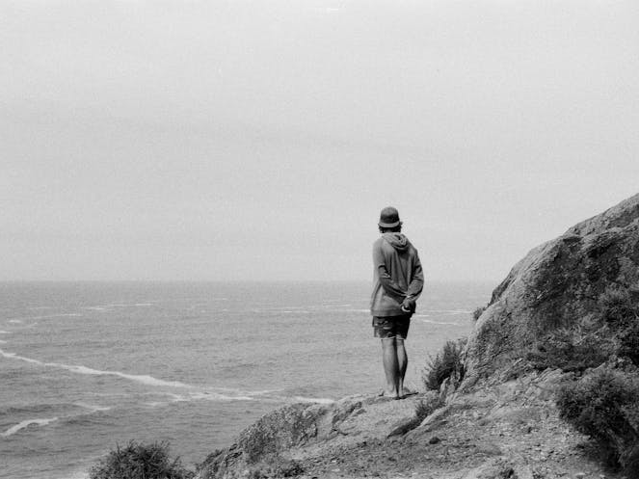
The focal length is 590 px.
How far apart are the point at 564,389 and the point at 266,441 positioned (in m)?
6.08

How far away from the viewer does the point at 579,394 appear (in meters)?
7.04

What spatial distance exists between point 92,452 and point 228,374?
102 feet

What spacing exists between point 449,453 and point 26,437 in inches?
1887

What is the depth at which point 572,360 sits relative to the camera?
27.4 feet

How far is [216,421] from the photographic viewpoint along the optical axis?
50.6 m

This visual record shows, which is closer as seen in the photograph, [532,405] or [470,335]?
[532,405]

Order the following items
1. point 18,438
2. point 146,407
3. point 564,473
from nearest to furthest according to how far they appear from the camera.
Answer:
point 564,473 → point 18,438 → point 146,407

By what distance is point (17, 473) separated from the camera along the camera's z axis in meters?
37.8

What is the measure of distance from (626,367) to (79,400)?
5918cm

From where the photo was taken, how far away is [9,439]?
4541 centimetres

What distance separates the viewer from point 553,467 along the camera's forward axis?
659cm

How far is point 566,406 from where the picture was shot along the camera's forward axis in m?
7.14

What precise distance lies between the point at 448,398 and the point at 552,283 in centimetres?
249

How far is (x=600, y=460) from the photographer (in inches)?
257

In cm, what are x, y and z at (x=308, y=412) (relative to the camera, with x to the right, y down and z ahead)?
(-21, 336, 1140)

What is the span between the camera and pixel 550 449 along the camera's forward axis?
6951mm

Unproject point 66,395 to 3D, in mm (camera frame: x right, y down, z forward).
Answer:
(-25937, 16040, 59891)

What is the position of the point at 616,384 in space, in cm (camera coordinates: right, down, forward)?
(346, 169, 686)

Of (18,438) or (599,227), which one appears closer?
(599,227)

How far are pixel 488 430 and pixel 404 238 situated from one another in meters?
3.75

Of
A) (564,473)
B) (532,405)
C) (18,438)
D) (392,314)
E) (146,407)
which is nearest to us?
(564,473)

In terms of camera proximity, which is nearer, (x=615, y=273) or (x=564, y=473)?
(x=564, y=473)
